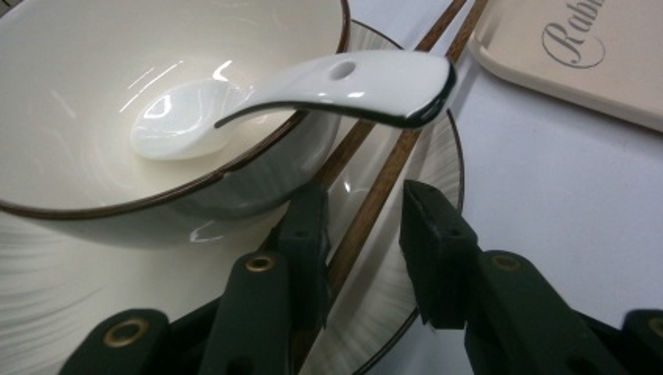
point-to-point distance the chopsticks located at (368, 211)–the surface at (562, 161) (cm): 10
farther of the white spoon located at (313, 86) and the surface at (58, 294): surface at (58, 294)
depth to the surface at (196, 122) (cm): 13
